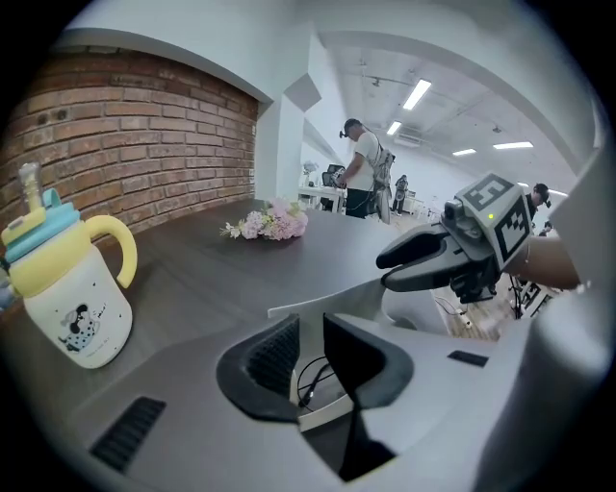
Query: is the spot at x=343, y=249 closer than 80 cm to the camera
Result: yes
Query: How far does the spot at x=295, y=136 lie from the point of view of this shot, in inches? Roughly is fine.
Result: Roughly 40 in from the viewpoint.
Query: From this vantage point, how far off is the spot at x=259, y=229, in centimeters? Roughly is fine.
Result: Somewhere near 33 cm.
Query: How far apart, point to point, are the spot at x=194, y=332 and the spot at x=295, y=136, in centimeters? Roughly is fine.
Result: About 131 cm apart.
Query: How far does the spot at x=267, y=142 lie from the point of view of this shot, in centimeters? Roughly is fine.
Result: About 87 cm.
